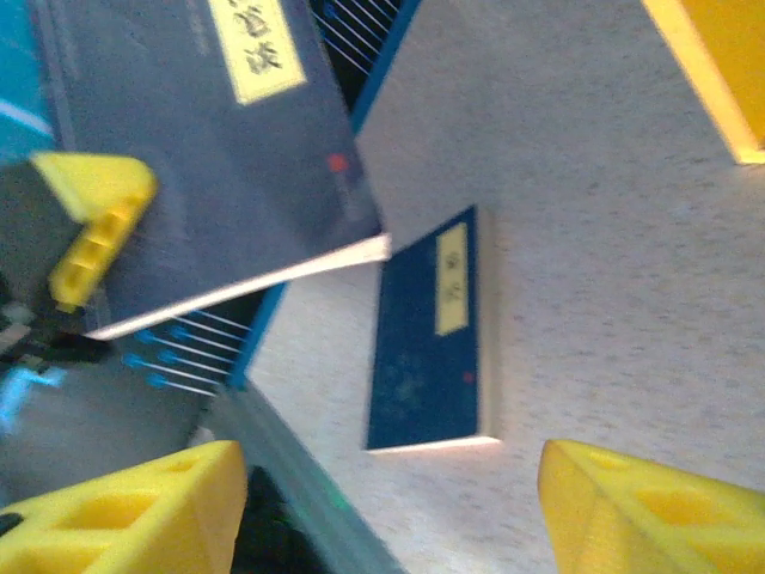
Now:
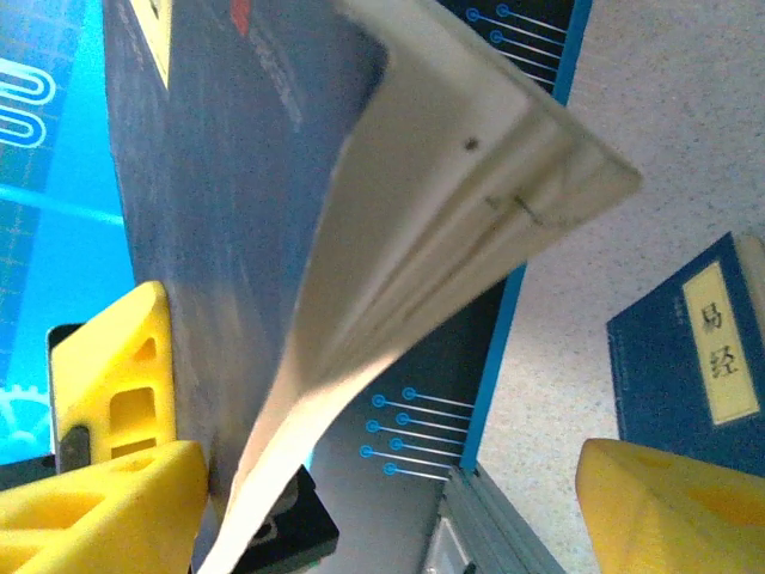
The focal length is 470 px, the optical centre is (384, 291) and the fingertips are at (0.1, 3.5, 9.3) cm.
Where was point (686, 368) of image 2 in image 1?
[428, 296]
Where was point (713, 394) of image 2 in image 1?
[441, 314]
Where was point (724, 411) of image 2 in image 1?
[446, 326]
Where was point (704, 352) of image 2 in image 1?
[442, 285]
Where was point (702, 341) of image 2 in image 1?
[442, 277]
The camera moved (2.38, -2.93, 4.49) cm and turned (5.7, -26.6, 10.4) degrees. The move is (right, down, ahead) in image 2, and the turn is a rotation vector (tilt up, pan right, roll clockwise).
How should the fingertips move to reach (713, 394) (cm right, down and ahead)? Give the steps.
Same point in image 1: (441, 314)
Lens distortion: small
With the camera's turn undone = (441, 314) rotated by (-5.7, 26.6, -10.4) degrees = (705, 335)
Disparity in y = 335 - 394 = -59 px
Pixels from centre = 335 - 291 = 44 px
Depth = (focal length * move down - pixels from centre * move ahead) / disparity = (470 * (-2.93) - 44 * 4.49) / (-59) = (-1377.1 - 197.56) / (-59) = -1574.66 / (-59) = 26.7 cm
Right of the camera ≈ 18.9 cm
Down from the camera ≈ 5.9 cm
Offset = (right, down, depth) - fingertips = (18.9, 5.9, 26.7) - (0.1, 3.5, 9.3) = (18.8, 2.4, 17.4) cm
Between the fingers? no
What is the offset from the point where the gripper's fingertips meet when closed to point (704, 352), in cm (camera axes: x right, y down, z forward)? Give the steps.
Same point in image 1: (442, 285)
Lens distortion: small
With the camera's turn undone = (442, 285) rotated by (-5.7, 26.6, -10.4) degrees = (698, 301)
Disparity in y = 301 - 352 = -51 px
Pixels from centre = 301 - 291 = 10 px
Depth = (focal length * move down - pixels from centre * move ahead) / disparity = (470 * (-2.93) - 10 * 4.49) / (-51) = (-1377.1 - 44.9) / (-51) = -1422 / (-51) = 27.9 cm
Right of the camera ≈ 19.3 cm
Down from the camera ≈ 3.6 cm
Offset = (right, down, depth) - fingertips = (19.3, 3.6, 27.9) - (0.1, 3.5, 9.3) = (19.2, 0.1, 18.6) cm
Between the fingers? no
